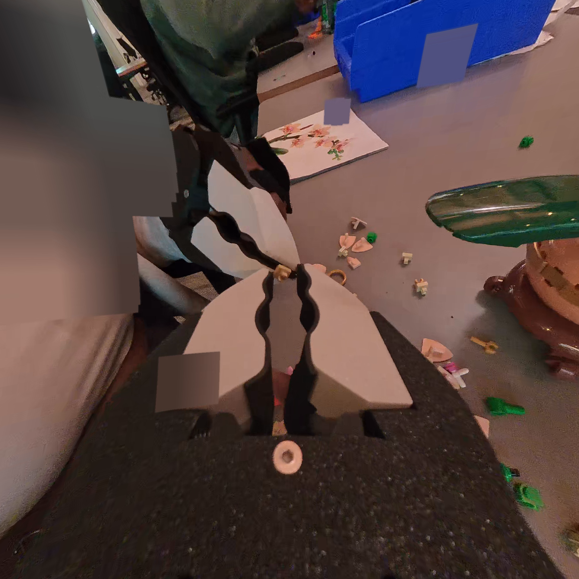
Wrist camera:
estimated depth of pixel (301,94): 545 mm.
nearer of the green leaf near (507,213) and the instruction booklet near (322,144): The green leaf.
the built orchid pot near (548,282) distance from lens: 122 mm.
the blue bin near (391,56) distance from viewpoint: 377 mm.
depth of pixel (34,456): 157 mm.
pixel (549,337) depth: 136 mm.
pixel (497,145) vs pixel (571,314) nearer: Pixel (571,314).
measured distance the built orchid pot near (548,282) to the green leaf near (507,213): 61 mm.
